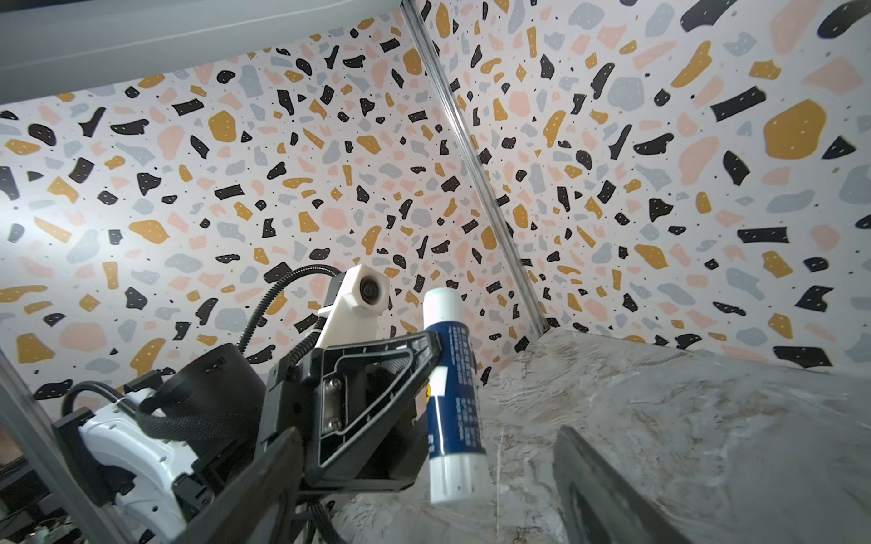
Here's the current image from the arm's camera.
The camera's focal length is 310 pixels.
the blue-capped glue stick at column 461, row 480 left/right of gripper ... Right
forward end effector travel left to the blue-capped glue stick ... 0.01 m
the blue-capped glue stick up/down from approach axis (gripper frame) ... 0.03 m down
